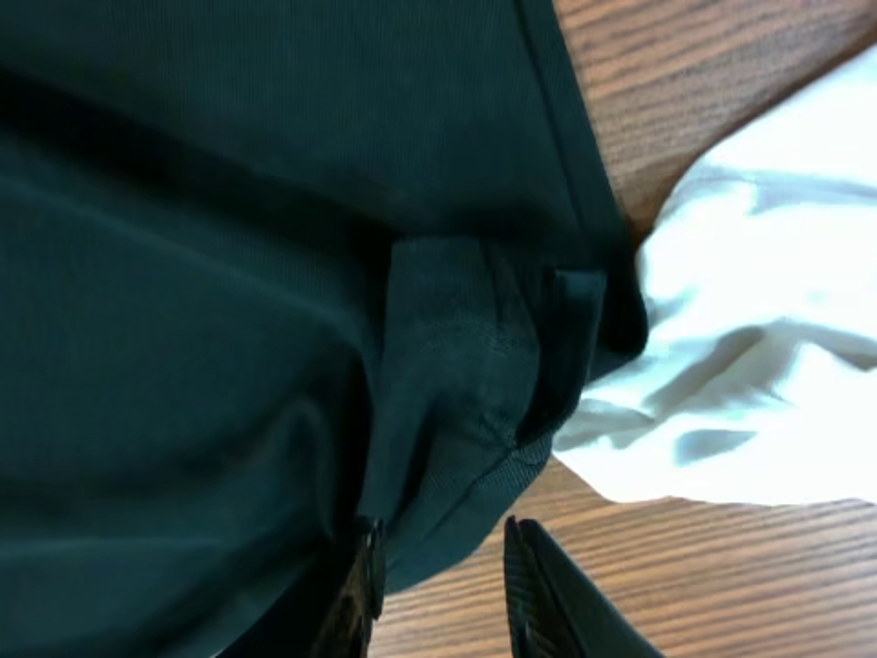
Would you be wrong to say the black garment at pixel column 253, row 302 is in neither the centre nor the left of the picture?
Yes.
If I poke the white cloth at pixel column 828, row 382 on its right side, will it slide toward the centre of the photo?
Yes.
